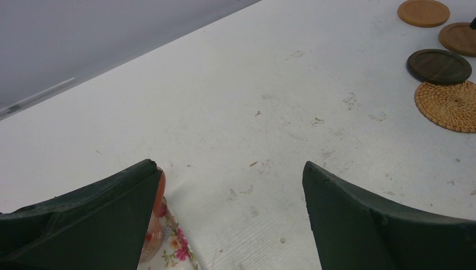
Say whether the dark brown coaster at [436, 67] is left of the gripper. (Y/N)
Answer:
N.
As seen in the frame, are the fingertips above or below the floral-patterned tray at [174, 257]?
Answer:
Above.
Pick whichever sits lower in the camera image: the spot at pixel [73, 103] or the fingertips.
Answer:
The fingertips.
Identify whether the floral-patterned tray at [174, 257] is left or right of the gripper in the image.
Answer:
Left.
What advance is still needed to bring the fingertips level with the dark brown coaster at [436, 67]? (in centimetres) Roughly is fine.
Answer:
~26cm.
